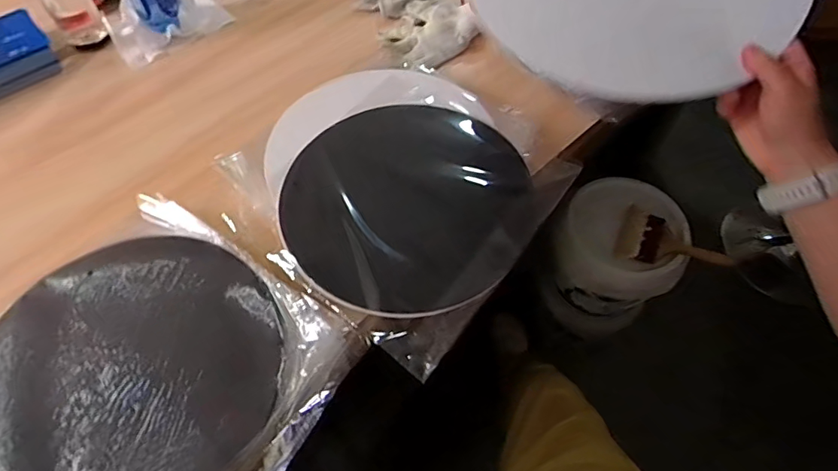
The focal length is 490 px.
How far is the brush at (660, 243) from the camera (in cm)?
97.0
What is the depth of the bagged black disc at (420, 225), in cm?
62.5
